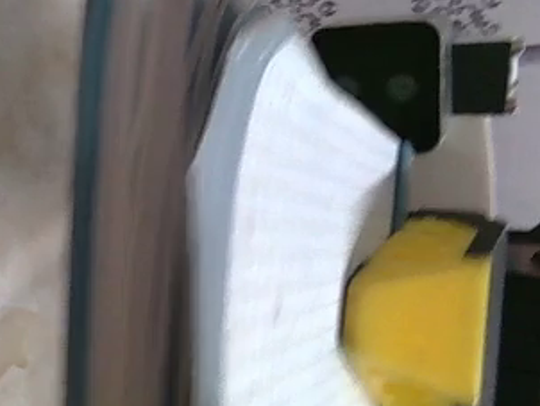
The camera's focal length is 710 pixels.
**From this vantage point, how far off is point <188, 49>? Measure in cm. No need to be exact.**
8 cm.

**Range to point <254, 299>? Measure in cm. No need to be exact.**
10 cm.

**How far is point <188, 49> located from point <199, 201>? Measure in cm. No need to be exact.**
2 cm.

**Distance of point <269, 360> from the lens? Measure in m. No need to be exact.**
0.11 m.

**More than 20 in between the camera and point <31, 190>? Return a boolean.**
False

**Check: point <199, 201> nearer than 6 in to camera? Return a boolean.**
True

